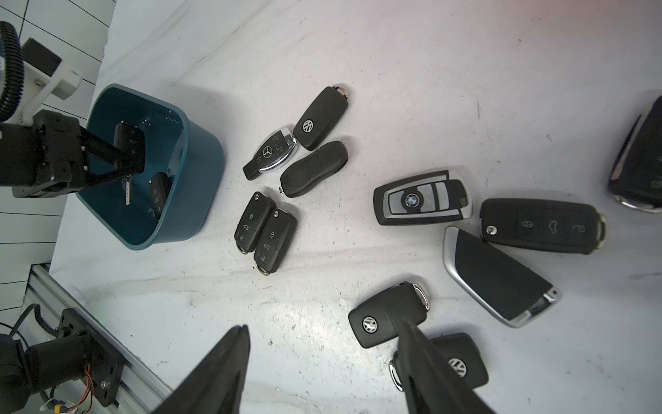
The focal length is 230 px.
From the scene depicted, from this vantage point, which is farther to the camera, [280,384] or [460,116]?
[280,384]

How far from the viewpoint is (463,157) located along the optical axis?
20.1cm

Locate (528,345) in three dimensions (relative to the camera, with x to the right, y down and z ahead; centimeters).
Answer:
(15.0, 9.4, 16.8)

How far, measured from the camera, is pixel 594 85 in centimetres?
17.2

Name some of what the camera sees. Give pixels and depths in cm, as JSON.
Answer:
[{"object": "black car key", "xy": [129, 139], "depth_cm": 31.4}]

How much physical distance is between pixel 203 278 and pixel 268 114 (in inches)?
8.47

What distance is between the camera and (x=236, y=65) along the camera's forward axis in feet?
1.088

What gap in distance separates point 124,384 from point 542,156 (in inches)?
22.31

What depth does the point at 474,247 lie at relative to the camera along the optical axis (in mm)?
178

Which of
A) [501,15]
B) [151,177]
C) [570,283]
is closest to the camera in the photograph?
[570,283]

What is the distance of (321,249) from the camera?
0.797 feet

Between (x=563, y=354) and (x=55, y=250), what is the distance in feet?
2.590

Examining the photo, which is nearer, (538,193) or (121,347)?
(538,193)

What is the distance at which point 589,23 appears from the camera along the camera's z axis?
178mm

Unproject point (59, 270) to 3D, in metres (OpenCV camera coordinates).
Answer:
(-0.526, 0.119, 0.463)

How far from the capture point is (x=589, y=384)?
0.502 ft

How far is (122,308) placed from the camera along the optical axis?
0.363m

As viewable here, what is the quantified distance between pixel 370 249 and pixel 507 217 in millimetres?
108
